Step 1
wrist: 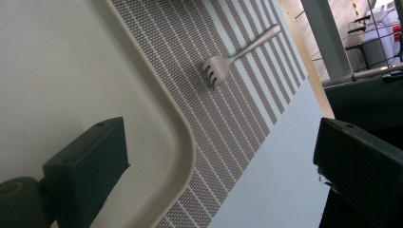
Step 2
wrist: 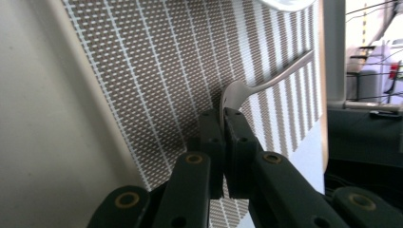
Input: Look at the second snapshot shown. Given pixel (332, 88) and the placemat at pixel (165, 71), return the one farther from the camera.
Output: Pixel (332, 88).
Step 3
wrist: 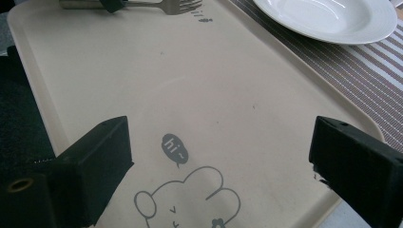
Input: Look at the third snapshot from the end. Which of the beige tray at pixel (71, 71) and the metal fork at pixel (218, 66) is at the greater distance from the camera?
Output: The metal fork.
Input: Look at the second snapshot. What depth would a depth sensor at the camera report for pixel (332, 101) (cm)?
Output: Around 173.5 centimeters.
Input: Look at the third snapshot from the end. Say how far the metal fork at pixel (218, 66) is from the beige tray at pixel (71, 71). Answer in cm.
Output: Around 11.3 centimeters.
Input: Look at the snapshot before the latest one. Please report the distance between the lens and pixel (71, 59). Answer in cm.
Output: Around 6.0 centimeters.
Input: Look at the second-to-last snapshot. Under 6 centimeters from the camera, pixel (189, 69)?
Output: No.
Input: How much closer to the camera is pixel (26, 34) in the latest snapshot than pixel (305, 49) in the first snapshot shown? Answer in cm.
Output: 10.9 centimeters.
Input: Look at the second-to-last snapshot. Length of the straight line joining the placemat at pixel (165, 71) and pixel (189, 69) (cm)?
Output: Around 1.4 centimeters.
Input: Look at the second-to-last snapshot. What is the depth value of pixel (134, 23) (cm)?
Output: Around 8.0 centimeters.
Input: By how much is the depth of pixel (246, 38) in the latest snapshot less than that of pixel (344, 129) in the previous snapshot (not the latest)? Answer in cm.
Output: 130.8 centimeters.
